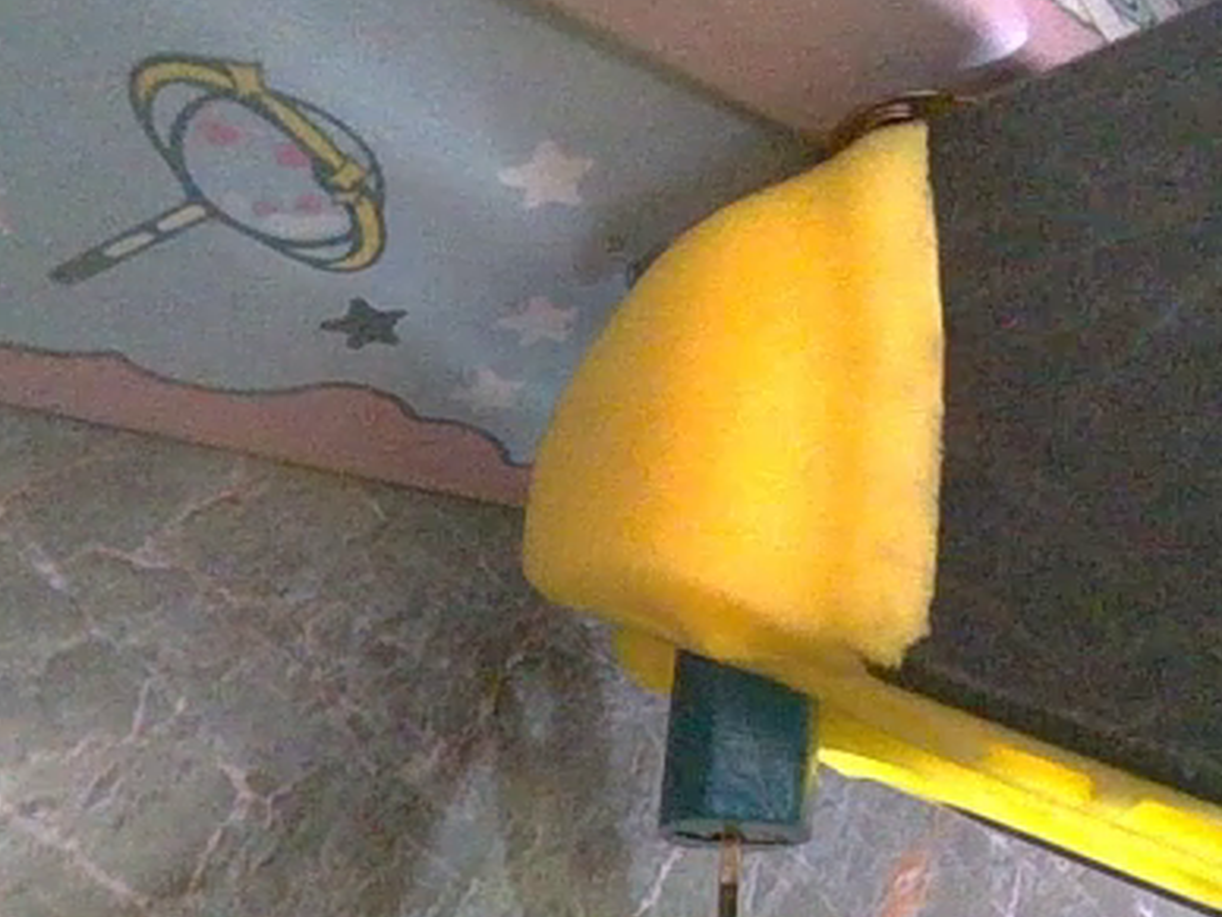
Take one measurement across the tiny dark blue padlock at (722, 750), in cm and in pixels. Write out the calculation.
Physical size: about 1.1 cm
Edge pixels: (664, 746), (815, 758)
Size in pixels = sqrt((815 - 664)^2 + (758 - 746)^2) = 151 px
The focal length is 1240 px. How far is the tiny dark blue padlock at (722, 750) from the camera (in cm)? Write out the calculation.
Depth = focal length * physical size / size in pixels = 1240 * 1.1 / 151 = 9.0 cm
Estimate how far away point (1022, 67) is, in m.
0.081
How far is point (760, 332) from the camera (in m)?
0.077
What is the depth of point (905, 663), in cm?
6.7
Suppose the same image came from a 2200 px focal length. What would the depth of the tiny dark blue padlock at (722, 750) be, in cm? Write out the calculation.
Depth = focal length * physical size / size in pixels = 2200 * 1.1 / 151 = 16.0 cm
